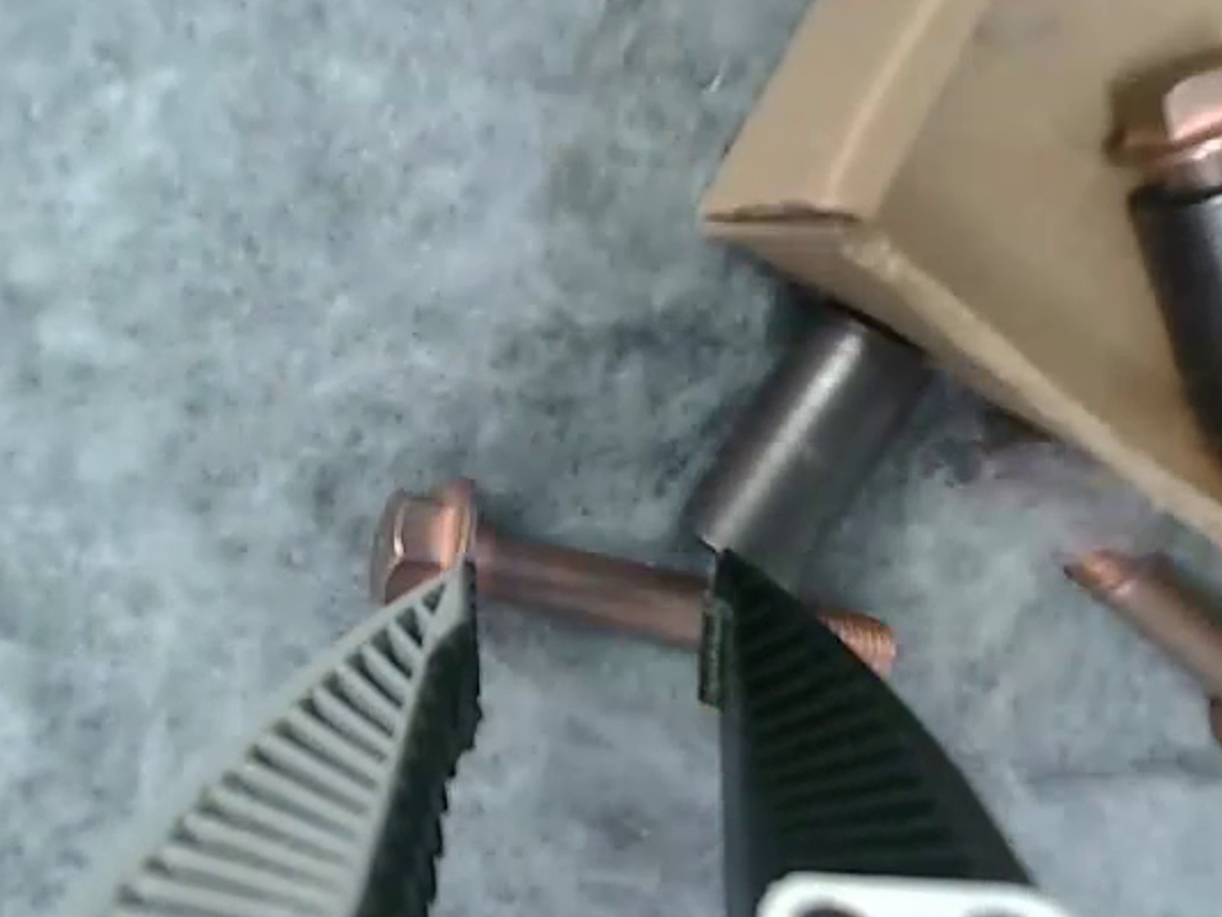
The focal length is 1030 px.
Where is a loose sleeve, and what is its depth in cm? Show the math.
Pixel: (803, 445)
Endpoints: (735, 551), (881, 331)
Apparent span = sqrt((881 - 735)**2 + (551 - 331)**2) = 264 px
Real span ~ 3.2 cm
Distance = focal length * real span / apparent span = 1030 * 3.2 / 264 = 12.5 cm
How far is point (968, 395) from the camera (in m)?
0.135
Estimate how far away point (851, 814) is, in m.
0.089
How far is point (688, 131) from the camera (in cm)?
12.4
